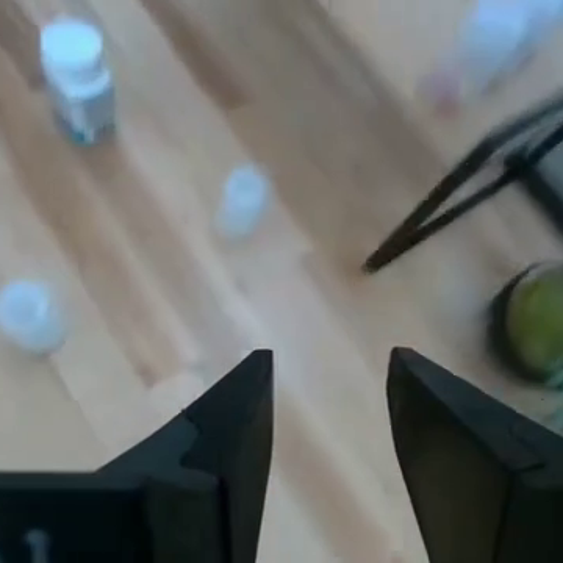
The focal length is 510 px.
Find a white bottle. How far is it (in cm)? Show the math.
Position in the image: (75, 69)
Edge pixels: (49, 87), (109, 72)
Apparent span = sqrt((109 - 49)**2 + (87 - 72)**2) = 62 px
True span ~ 4.5 cm
Depth = focal length * true span / apparent span = 510 * 4.5 / 62 = 37.0 cm
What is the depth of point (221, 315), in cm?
39.2
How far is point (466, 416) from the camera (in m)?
0.073
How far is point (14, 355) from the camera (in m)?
0.347
